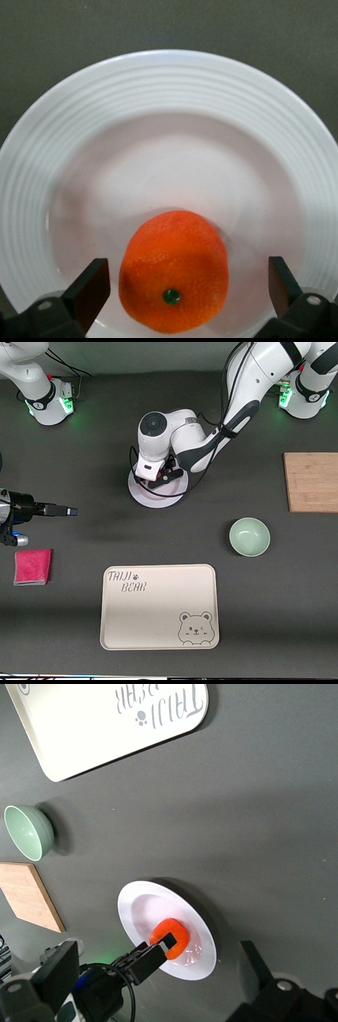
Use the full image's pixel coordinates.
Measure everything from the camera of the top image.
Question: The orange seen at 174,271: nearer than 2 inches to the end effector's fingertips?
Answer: Yes.

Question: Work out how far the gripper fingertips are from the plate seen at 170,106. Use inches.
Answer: 3.9 inches.

